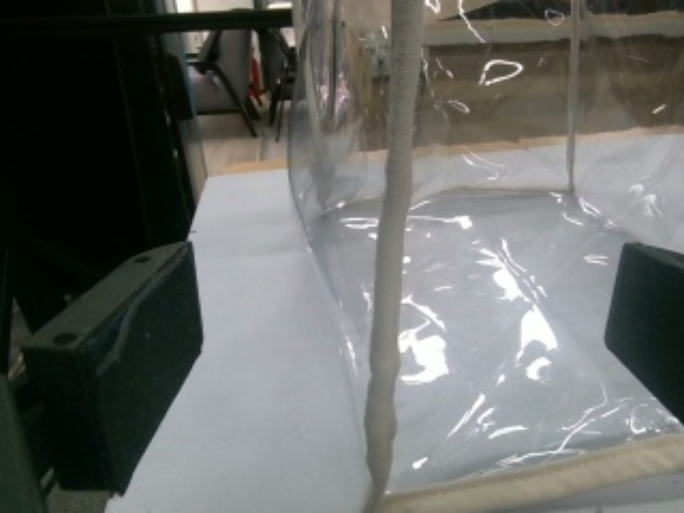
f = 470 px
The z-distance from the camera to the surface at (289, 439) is 17 cm.
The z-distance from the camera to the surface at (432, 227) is 32 cm.
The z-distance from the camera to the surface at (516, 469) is 15 cm.
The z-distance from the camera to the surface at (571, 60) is 40 cm.
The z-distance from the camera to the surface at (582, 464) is 15 cm.
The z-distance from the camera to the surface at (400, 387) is 19 cm.
